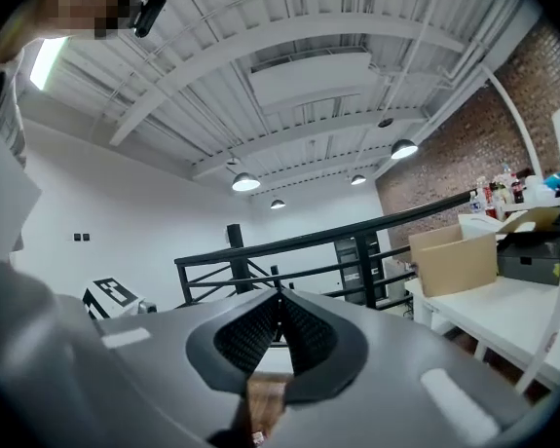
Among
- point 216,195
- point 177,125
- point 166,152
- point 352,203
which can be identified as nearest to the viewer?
point 177,125

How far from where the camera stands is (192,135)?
7.392ft

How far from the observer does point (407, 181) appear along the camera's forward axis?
12.243 feet

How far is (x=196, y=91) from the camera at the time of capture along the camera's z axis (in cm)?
139.3

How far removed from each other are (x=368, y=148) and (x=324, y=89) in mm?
3640

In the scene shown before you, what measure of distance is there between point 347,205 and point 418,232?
3003mm

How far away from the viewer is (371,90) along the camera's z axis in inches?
69.79

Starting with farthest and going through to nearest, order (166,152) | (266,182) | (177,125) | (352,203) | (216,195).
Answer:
(352,203) > (266,182) > (216,195) > (166,152) > (177,125)

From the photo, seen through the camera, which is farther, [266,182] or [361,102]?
[266,182]

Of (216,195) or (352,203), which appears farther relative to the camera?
(352,203)

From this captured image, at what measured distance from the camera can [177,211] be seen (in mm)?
2714

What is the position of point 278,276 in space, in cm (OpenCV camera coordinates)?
(-1.4, 35.3, 97.2)

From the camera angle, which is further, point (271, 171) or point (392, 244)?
point (392, 244)

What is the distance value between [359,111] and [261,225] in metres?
5.567

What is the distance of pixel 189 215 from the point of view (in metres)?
3.036

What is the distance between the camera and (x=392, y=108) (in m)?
2.221

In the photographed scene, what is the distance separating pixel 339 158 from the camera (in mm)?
4390

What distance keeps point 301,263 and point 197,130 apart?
5.787 metres

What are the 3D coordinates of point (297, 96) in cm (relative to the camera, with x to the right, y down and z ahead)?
(23.2, -169.3, 157.3)

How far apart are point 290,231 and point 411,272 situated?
569.8 cm

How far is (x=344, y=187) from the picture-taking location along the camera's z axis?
608.4 centimetres

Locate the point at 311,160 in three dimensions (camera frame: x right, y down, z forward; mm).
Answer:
(1002, -2047, 4432)

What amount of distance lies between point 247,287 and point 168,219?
6.496ft
